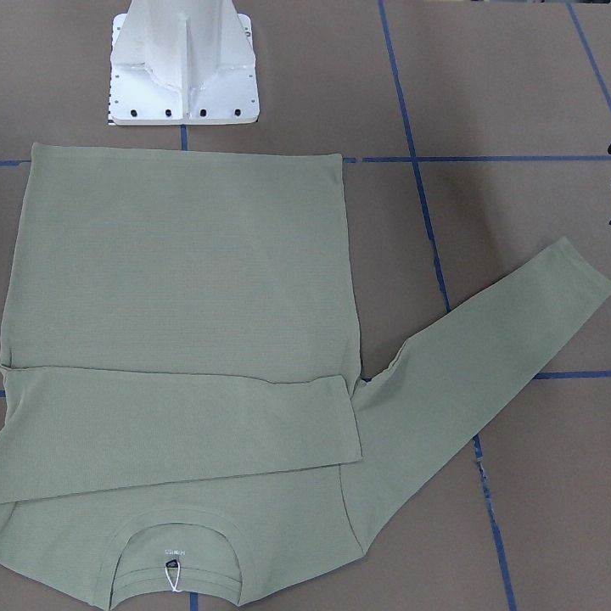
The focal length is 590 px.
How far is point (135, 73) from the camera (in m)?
1.06
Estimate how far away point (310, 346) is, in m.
0.86
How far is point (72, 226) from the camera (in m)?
0.93
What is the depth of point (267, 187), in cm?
97.9
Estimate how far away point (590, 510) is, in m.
0.78
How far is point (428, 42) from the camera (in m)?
1.15
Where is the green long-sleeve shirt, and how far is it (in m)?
(192, 421), 0.808 m
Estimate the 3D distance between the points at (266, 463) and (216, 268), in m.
0.31
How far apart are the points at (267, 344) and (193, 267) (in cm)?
16.9
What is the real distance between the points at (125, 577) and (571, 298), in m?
0.78
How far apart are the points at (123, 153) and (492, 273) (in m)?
0.64
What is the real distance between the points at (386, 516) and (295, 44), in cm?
86.3
